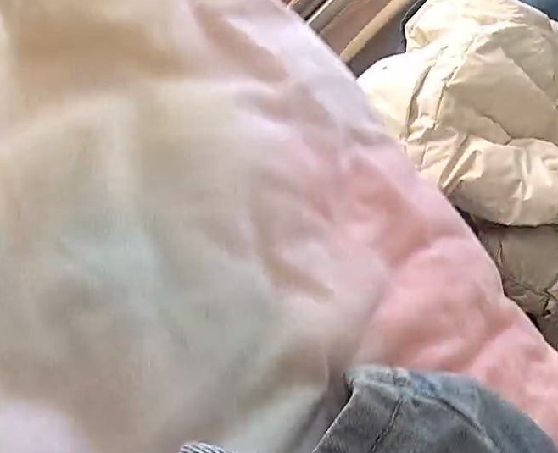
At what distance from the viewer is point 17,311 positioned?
0.128 metres

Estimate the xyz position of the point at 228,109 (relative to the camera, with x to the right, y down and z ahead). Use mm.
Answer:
(-22, -48, 208)

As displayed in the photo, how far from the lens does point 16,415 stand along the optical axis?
0.115 m

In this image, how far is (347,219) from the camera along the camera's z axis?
0.719 feet

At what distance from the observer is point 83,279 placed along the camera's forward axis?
143 millimetres

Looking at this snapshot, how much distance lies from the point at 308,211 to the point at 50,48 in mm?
121

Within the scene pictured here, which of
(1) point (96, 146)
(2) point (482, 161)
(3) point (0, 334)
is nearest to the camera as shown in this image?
(3) point (0, 334)

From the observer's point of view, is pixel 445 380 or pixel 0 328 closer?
pixel 0 328

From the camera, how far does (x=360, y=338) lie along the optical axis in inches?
7.54

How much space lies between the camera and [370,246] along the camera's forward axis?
220 millimetres

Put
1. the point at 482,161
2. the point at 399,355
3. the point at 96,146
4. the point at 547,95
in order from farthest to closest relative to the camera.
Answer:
the point at 547,95 → the point at 482,161 → the point at 399,355 → the point at 96,146

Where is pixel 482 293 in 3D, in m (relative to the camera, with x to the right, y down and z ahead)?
(0.108, 0.034, 0.260)

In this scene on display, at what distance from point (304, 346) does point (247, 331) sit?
2.3 centimetres

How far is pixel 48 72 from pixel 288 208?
0.106m

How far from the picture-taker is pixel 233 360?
0.516 ft

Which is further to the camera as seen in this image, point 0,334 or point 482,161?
point 482,161

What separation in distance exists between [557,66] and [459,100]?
0.861 ft

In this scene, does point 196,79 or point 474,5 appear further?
point 474,5

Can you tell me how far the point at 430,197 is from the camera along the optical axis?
27.4cm

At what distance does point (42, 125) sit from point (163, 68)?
58 mm

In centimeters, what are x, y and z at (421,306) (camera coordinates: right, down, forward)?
(6.3, 3.5, 22.2)

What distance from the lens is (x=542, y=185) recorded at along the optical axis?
0.679 metres

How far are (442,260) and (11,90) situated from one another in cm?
20.5
